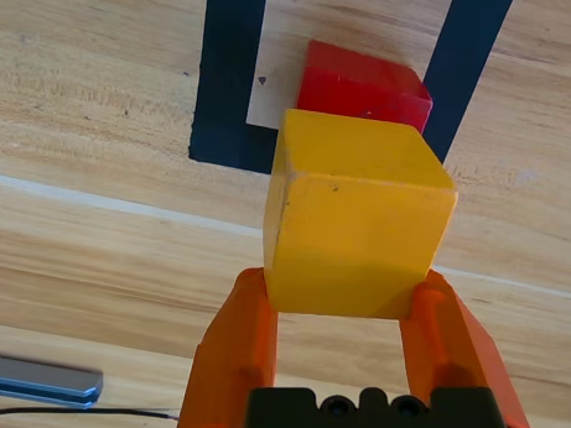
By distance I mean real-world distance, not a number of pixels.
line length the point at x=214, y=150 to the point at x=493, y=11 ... 4.5 in
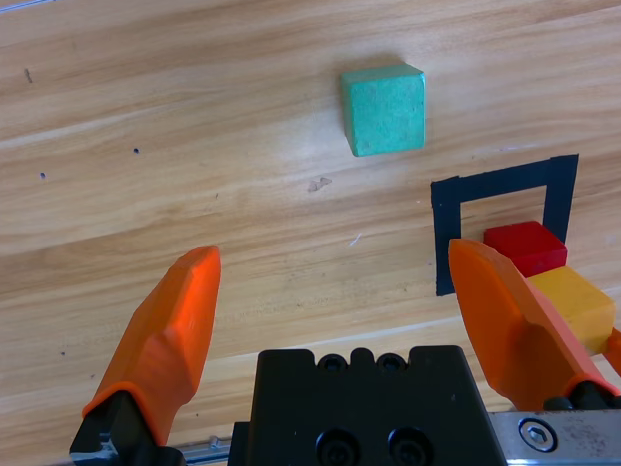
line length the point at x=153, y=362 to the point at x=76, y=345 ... 11.9 in
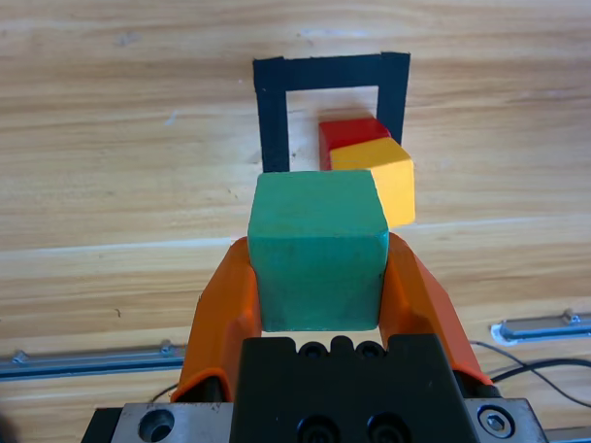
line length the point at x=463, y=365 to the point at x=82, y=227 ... 11.5 in
